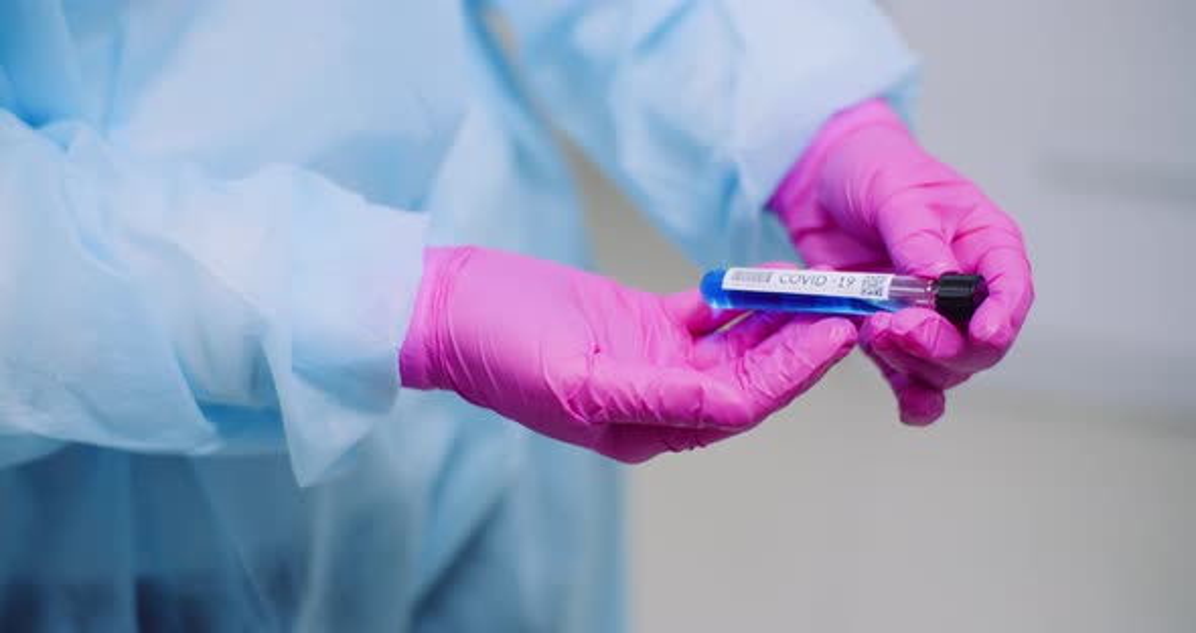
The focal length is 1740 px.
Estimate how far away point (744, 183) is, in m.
0.886
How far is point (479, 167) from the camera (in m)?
0.882
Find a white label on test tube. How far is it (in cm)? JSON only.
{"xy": [809, 283], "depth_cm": 74.7}
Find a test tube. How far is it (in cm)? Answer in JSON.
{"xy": [842, 291], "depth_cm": 74.7}
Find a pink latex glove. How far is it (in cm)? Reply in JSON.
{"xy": [607, 354], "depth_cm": 76.6}
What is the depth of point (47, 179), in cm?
70.3
